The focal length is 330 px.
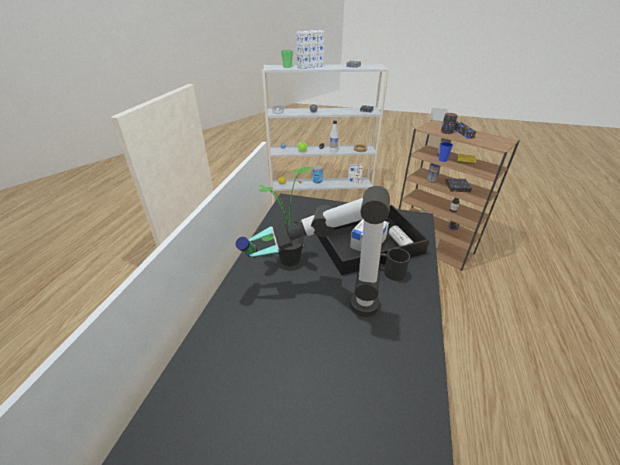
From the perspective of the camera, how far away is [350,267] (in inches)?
51.56

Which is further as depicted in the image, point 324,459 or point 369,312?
point 369,312

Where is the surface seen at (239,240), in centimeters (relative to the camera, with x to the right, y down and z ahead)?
(-23.5, 2.7, 109.3)

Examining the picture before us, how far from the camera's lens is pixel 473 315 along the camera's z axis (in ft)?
6.56

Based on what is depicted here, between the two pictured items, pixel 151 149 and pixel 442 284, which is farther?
pixel 442 284

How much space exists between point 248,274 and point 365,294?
1.601 ft

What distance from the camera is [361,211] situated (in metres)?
0.91

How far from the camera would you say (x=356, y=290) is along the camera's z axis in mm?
1091

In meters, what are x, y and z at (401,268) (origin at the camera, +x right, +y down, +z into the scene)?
(0.350, 0.137, 1.256)

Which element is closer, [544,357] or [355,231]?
[355,231]

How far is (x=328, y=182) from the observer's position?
271.3 cm

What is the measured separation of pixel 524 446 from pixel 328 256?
46.56 inches

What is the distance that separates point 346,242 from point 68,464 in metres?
1.13

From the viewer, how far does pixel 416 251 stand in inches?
54.91

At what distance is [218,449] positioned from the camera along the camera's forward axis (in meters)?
0.82

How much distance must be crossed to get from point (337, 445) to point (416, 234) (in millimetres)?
907

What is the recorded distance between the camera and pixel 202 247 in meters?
1.23
